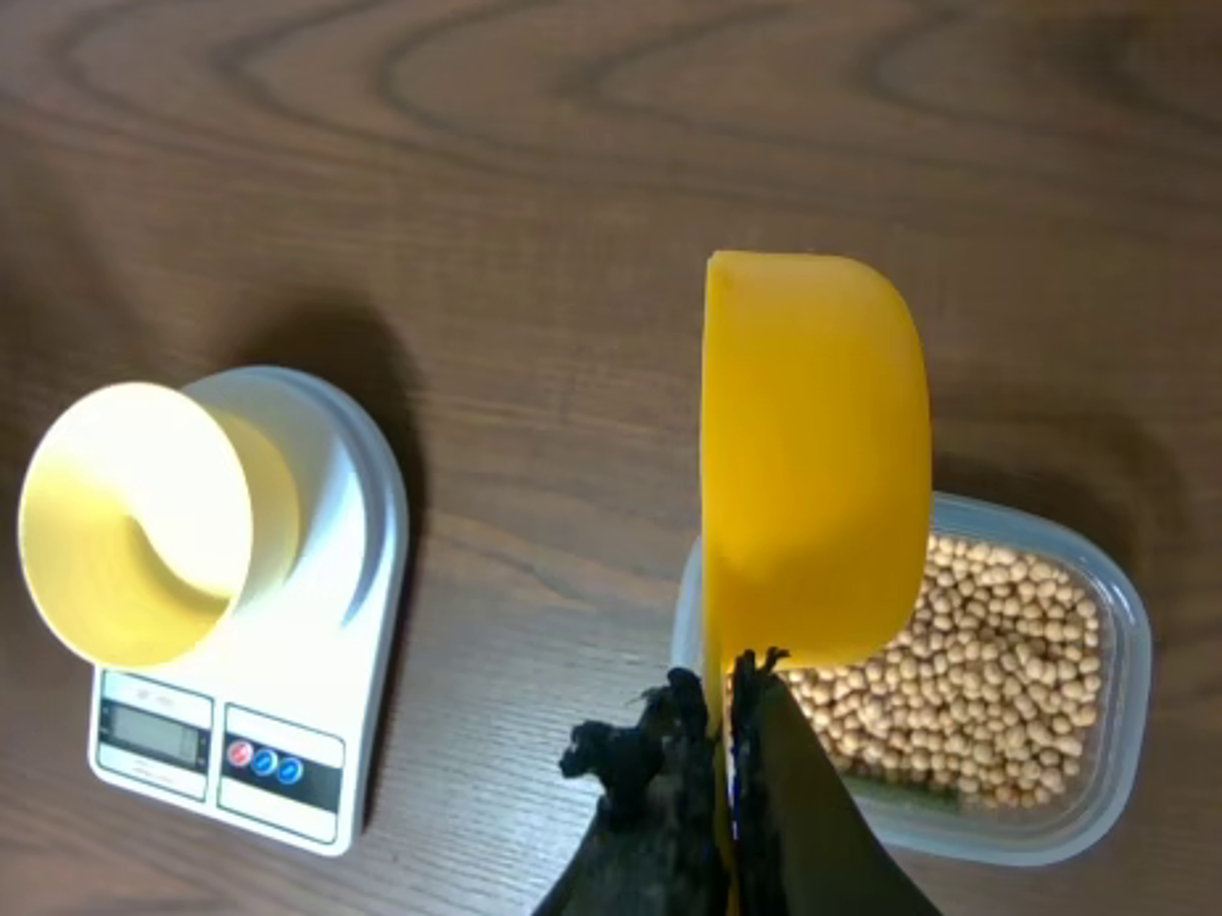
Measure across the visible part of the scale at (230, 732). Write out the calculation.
Physical size ~ 21.9 cm
Edges: (207, 813), (339, 392)
Size in the image = sqrt((339 - 207)**2 + (813 - 392)**2) = 441 px
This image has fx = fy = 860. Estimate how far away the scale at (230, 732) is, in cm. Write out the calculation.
Depth = focal length * physical size / size in the image = 860 * 21.9 / 441 = 42.7 cm
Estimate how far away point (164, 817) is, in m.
0.438
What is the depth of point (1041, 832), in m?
0.287
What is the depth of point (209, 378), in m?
0.403
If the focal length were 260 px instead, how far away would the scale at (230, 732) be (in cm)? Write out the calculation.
Depth = focal length * physical size / size in the image = 260 * 21.9 / 441 = 12.9 cm
